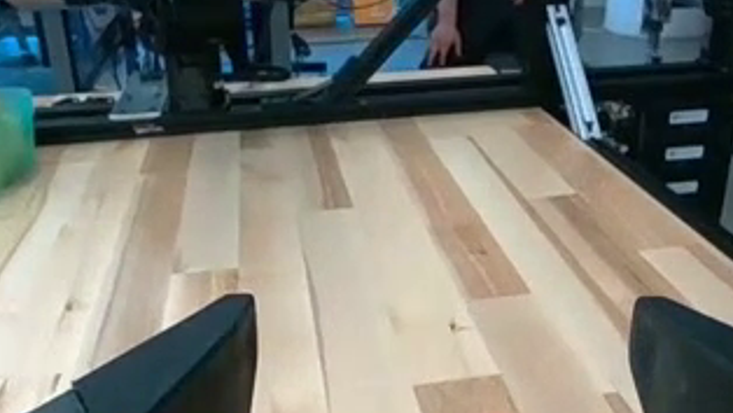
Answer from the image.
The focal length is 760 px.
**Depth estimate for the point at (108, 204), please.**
545 mm

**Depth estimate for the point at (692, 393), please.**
89 mm

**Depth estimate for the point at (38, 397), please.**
359 mm

